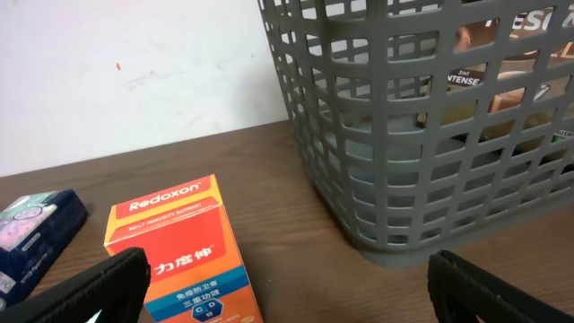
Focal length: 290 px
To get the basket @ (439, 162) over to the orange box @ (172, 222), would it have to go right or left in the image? left
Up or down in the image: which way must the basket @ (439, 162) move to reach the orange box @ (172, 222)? down
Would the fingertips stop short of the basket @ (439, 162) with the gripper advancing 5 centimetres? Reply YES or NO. YES
